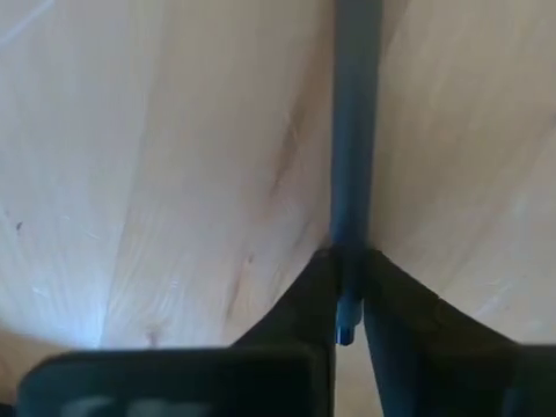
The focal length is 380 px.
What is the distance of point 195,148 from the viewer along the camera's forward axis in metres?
0.096

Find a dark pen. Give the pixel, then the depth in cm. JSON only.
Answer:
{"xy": [353, 116], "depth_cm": 8.7}

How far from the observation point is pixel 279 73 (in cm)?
8.6

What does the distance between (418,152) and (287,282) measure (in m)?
0.052

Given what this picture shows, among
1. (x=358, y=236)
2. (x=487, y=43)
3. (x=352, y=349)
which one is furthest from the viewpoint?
(x=352, y=349)

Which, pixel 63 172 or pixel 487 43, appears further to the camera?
pixel 63 172

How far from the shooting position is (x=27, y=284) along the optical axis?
0.121 metres

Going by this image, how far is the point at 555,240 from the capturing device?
3.91 inches

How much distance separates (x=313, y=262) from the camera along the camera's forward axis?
94mm

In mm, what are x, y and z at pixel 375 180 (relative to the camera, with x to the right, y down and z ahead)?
(25, -7, 95)

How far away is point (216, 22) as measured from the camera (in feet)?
0.271

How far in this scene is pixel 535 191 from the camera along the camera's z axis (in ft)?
0.306

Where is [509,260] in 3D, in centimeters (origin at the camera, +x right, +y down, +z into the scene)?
(6.7, 1.5, 10.3)

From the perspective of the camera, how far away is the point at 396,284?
0.079m

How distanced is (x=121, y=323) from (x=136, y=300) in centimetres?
1.2

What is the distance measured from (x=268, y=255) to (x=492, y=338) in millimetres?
64

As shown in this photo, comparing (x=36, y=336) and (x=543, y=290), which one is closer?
(x=543, y=290)
